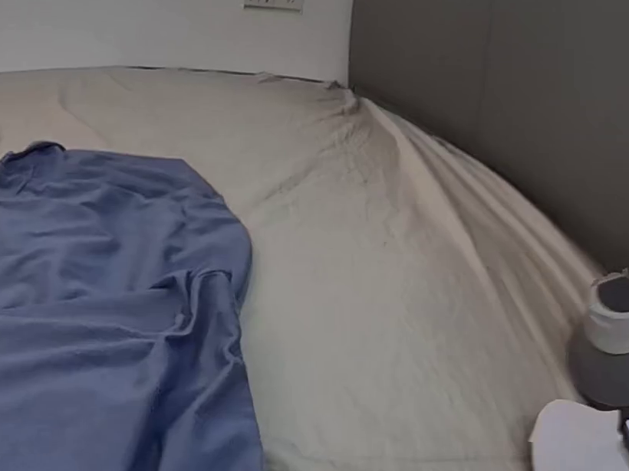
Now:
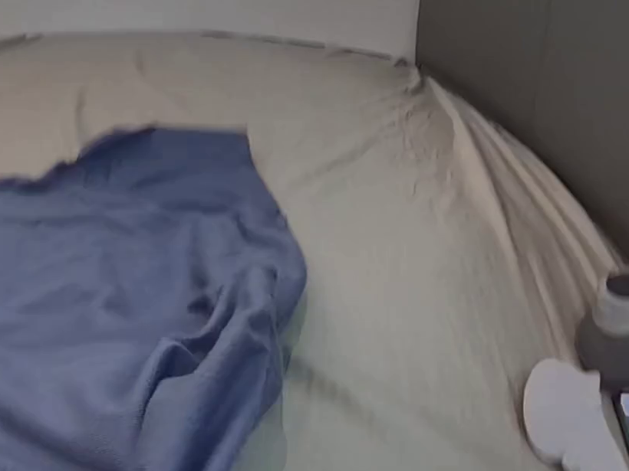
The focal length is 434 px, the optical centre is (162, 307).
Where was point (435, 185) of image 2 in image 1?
[387, 205]
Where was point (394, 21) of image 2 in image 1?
[325, 45]
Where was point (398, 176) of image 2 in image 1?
[346, 198]
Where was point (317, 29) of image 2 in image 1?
[246, 57]
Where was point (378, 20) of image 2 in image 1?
[308, 44]
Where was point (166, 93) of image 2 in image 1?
[89, 126]
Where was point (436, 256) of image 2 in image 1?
[401, 284]
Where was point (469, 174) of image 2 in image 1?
[421, 190]
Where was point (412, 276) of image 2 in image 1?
[379, 311]
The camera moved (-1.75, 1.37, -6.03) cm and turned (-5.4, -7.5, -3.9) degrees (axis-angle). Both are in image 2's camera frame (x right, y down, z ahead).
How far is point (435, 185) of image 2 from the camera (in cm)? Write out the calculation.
In image 1: (387, 205)
Lens distortion: too large to triangulate
Depth ≈ 42.9 cm
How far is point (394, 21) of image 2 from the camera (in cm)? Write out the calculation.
In image 1: (325, 45)
Lens distortion: too large to triangulate
Depth ≈ 100.6 cm
